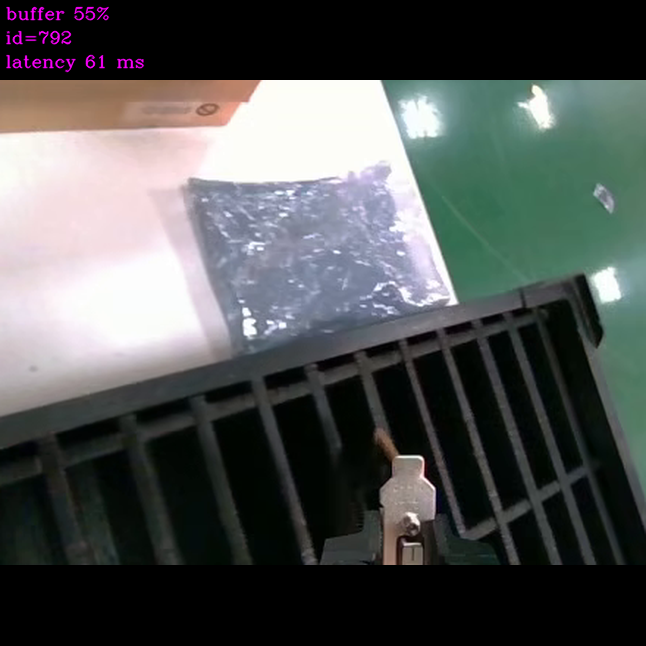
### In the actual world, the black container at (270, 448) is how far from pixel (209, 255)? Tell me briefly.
As the crow flies, the black container at (270, 448) to pixel (209, 255) is 20.4 cm.

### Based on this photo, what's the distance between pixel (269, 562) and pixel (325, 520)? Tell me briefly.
Measured point to point, pixel (269, 562) and pixel (325, 520) are 4.3 cm apart.

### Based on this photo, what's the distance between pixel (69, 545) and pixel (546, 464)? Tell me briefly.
Between pixel (69, 545) and pixel (546, 464), the distance is 35.4 cm.

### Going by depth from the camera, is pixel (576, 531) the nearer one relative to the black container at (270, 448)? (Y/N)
N.

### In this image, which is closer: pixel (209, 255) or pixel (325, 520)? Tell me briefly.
Between pixel (209, 255) and pixel (325, 520), the one closer to the camera is pixel (325, 520).

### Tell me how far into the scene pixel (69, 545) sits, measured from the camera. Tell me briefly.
The estimated depth of pixel (69, 545) from the camera is 29.6 cm.

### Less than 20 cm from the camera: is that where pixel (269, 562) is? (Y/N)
N.

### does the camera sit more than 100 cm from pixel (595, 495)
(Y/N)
N.

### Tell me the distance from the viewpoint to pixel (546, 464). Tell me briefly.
Measured from the camera, pixel (546, 464) is 46.5 cm away.

